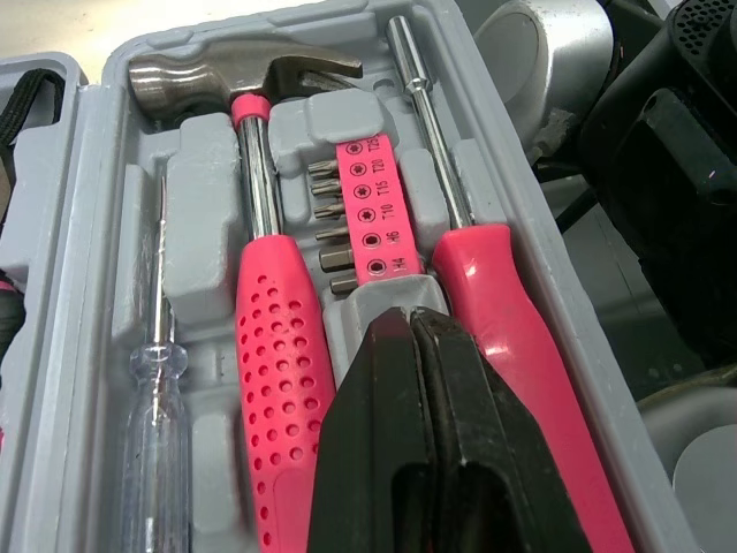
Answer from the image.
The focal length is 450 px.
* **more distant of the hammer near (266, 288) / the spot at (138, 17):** the spot at (138, 17)
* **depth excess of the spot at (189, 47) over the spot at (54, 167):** 2.1 cm
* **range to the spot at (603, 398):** 9.0 cm
